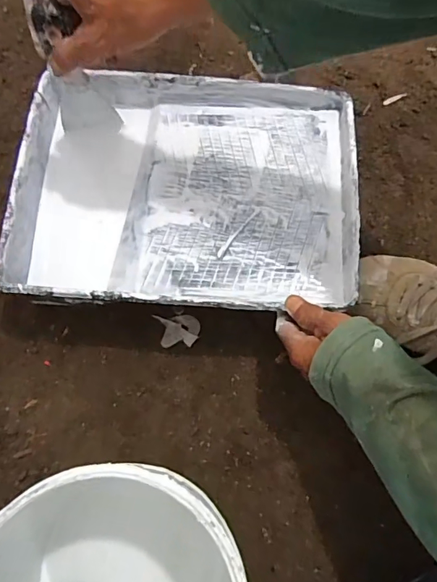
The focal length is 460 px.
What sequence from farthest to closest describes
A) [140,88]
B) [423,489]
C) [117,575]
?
[140,88] > [117,575] > [423,489]

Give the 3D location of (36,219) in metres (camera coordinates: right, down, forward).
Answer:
(-0.201, -0.080, 0.510)

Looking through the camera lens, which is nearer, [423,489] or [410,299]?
[423,489]

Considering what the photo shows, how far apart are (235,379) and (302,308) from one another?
13.3 cm

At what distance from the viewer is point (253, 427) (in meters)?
0.487

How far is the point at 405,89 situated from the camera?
60.5 centimetres

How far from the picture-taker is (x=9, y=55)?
59.9cm

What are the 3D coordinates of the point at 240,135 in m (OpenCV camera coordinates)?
(0.025, -0.179, 0.537)

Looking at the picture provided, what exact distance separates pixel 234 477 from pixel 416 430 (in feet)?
0.715

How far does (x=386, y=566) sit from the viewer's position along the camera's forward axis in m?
0.444

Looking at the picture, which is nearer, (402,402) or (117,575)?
(402,402)

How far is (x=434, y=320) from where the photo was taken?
46.2 cm

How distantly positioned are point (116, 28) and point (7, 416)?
15.15 inches

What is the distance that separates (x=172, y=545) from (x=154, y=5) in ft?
1.552

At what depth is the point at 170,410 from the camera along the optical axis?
0.491m

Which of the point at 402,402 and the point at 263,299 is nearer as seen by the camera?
the point at 402,402

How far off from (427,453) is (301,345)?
0.128 m

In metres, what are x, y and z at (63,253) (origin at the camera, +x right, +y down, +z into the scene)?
(-0.171, -0.041, 0.509)

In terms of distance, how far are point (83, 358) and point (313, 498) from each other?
28.6cm

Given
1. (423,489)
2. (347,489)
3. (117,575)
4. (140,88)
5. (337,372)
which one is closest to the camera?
(423,489)

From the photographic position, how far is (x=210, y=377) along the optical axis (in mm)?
504

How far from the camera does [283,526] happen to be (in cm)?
45.5

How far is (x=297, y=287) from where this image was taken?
0.466 metres
